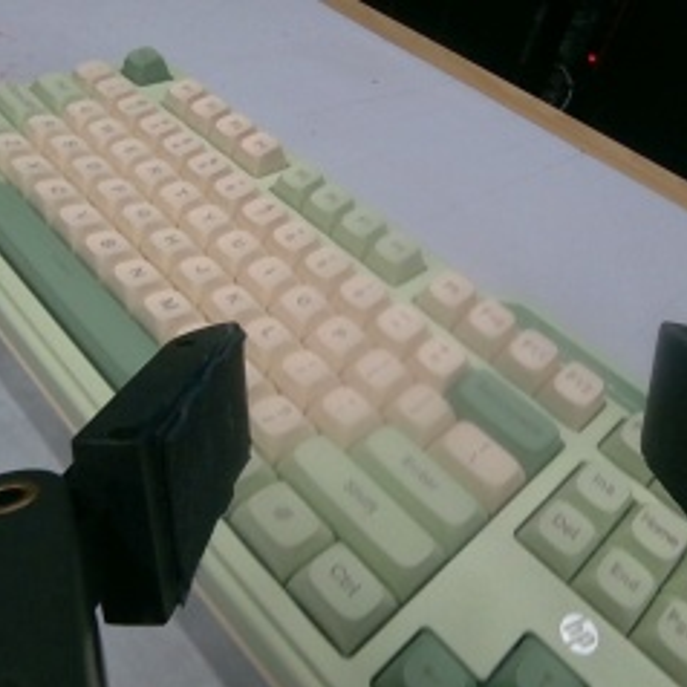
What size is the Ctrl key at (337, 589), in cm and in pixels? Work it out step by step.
Actual size ≈ 2.2 cm
Endpoints: (312, 560), (372, 631)
Apparent size = √((372 − 312)² + (631 − 560)²) = 93 px
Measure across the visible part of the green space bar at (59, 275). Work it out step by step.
Actual size ≈ 1.7 cm
Endpoints: (37, 294), (77, 260)
Apparent size = √((77 − 37)² + (294 − 260)²) = 52 px
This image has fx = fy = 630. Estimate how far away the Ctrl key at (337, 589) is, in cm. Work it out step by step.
Distance = focal length × actual size ÷ apparent size = 630 × 2.2 ÷ 93 = 14.9 cm
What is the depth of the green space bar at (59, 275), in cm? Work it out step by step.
Distance = focal length × actual size ÷ apparent size = 630 × 1.7 ÷ 52 = 20.6 cm
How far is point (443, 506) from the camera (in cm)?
17.1
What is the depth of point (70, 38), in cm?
39.2
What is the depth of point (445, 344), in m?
0.212
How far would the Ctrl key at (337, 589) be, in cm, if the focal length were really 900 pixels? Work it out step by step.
Distance = focal length × actual size ÷ apparent size = 900 × 2.2 ÷ 93 = 21.3 cm
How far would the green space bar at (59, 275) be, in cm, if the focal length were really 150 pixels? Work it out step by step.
Distance = focal length × actual size ÷ apparent size = 150 × 1.7 ÷ 52 = 4.9 cm
